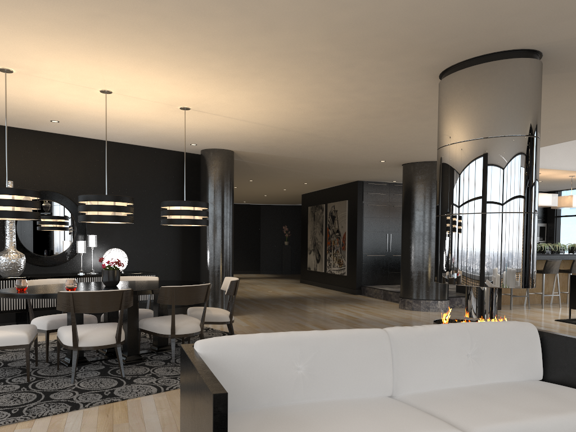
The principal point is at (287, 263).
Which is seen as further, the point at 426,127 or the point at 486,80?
the point at 426,127

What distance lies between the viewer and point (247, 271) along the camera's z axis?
63.9 feet

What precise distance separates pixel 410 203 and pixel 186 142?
166 inches

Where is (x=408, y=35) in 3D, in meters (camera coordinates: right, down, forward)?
(0.87, -1.65, 3.59)

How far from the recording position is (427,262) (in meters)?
9.06

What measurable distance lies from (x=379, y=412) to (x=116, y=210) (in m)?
3.60

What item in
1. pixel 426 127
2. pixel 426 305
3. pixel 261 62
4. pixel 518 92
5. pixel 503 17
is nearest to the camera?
pixel 503 17

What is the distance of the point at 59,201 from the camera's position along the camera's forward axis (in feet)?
23.0

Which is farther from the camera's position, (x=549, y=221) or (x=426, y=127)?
(x=549, y=221)

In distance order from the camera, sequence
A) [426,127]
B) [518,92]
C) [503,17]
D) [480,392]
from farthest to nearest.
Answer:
[426,127]
[518,92]
[503,17]
[480,392]

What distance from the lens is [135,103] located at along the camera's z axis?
17.8ft

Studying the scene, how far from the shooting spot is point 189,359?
2.05 m

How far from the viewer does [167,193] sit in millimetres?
8139

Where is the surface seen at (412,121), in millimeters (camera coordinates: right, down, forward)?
(1525, -1743, 6078)

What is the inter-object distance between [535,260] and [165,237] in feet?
19.0

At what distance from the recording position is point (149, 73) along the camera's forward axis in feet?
14.6

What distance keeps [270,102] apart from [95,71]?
177 cm

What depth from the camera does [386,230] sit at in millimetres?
12099

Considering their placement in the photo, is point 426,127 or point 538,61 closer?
point 538,61

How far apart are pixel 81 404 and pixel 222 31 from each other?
9.54 ft

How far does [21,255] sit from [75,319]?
2.67 meters

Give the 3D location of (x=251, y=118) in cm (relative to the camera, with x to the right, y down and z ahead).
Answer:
(-44, -176, 605)

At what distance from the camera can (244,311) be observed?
8816 millimetres
